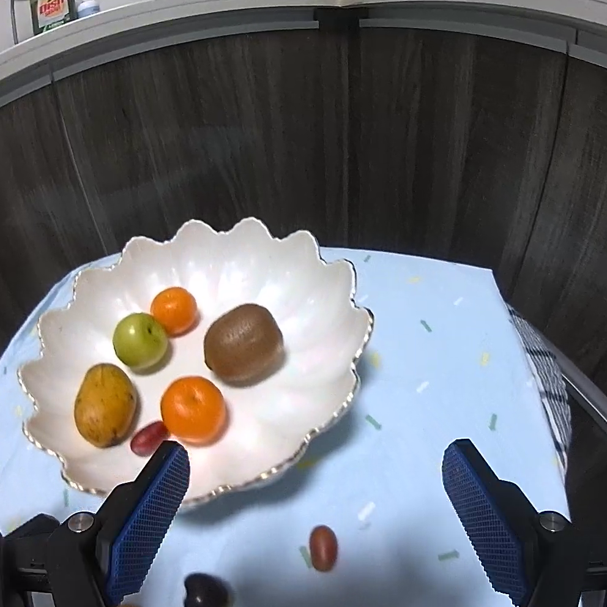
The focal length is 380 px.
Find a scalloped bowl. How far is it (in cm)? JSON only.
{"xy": [240, 265], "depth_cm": 36.0}
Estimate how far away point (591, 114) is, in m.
0.220
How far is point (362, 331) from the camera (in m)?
0.255
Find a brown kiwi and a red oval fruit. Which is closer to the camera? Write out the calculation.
Brown kiwi: pixel (243, 342), depth ≈ 27.2 cm
Red oval fruit: pixel (144, 442), depth ≈ 24.7 cm
Comparison: 24.7 < 27.2
Closer: red oval fruit
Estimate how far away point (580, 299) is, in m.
0.318
